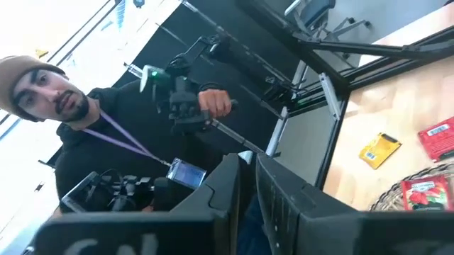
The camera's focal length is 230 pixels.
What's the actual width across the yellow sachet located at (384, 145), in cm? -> 5.4 cm
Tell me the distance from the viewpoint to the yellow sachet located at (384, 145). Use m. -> 0.513 m
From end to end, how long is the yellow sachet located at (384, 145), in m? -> 0.076 m
